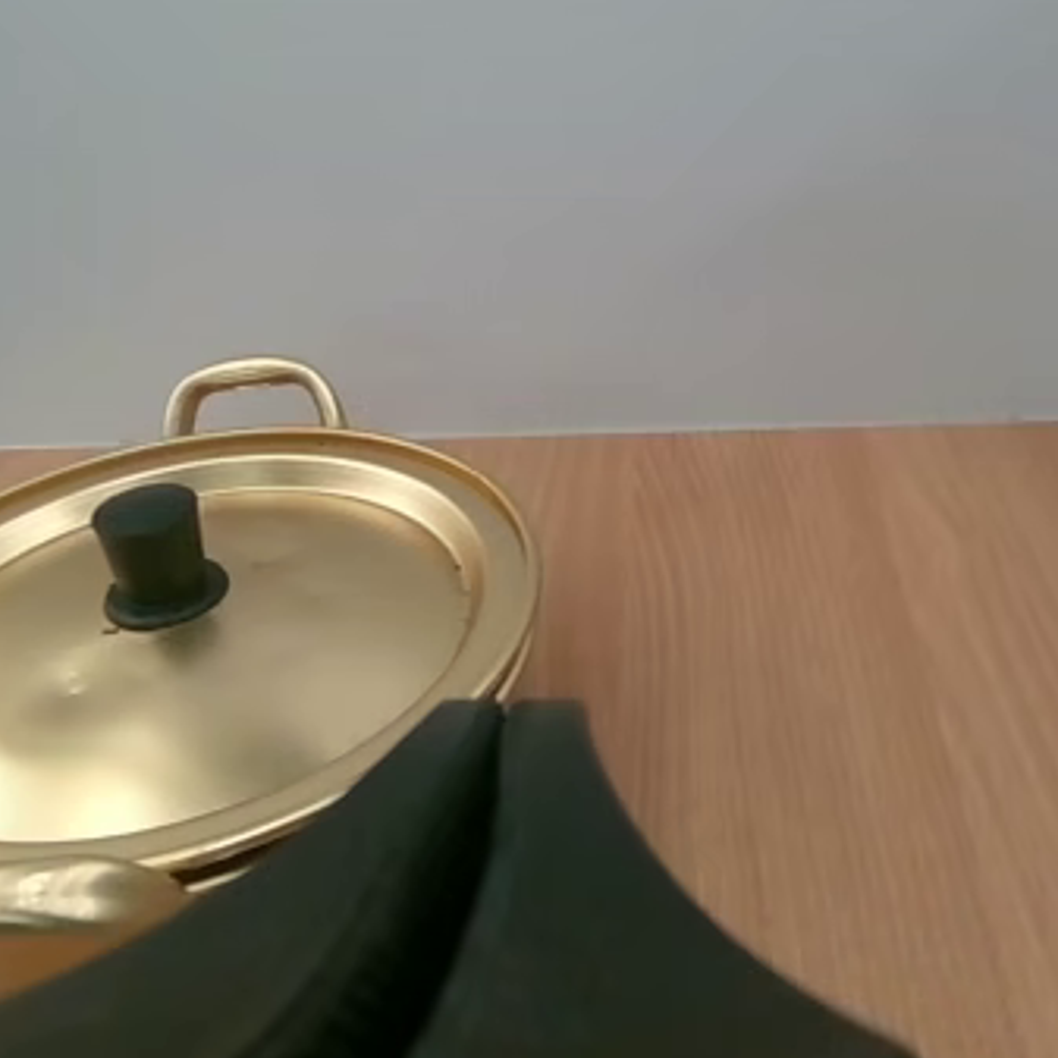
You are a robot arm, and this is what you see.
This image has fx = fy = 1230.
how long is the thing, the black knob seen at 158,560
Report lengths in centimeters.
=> About 3.1 cm
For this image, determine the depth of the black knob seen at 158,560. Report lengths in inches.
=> About 10.2 in
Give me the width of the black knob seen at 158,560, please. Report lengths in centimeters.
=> About 2.0 cm
